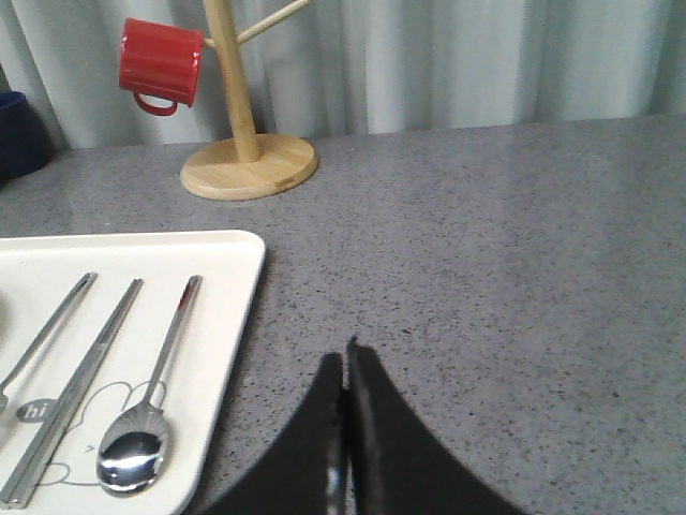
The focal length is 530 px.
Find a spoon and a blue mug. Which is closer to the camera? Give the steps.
Spoon: pixel (134, 444), depth ≈ 28.5 cm
Blue mug: pixel (27, 150), depth ≈ 61.1 cm
Compare the depths: 28.5 < 61.1
Answer: spoon
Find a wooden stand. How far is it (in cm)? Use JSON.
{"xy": [251, 165], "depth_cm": 56.6}
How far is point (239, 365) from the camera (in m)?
0.343
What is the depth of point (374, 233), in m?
0.460
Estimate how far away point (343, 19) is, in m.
0.589
